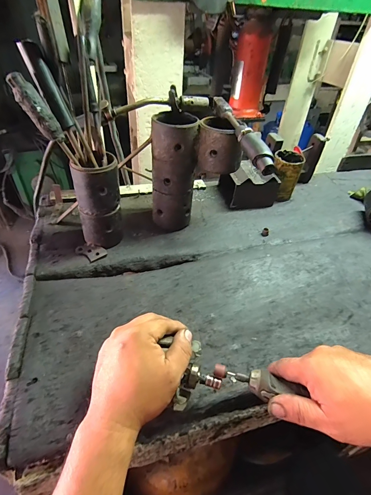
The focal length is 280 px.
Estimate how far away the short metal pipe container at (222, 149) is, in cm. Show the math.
Opposite edges: (218, 116), (218, 175)
Physical size ~ 11.4 cm
Size in the image = 175 - 116 = 59 px
Depth = focal length * physical size / size in the image = 280 * 11.4 / 59 = 54.1 cm
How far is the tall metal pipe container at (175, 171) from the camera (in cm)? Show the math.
Opposite edges: (175, 111), (175, 231)
Physical size ~ 25.5 cm
Size in the image = 231 - 111 = 120 px
Depth = focal length * physical size / size in the image = 280 * 25.5 / 120 = 59.5 cm
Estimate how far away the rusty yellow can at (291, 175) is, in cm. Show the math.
Opposite edges: (285, 150), (285, 201)
Physical size ~ 13.9 cm
Size in the image = 201 - 150 = 51 px
Depth = focal length * physical size / size in the image = 280 * 13.9 / 51 = 76.3 cm
